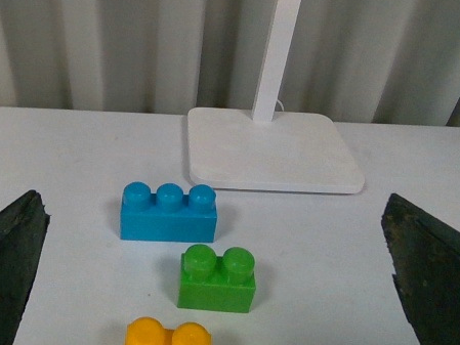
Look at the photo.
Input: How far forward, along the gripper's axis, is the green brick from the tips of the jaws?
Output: ~15.4 centimetres
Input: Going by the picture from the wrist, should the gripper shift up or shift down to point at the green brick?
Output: down
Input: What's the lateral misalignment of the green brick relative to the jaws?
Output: 2.8 centimetres to the right
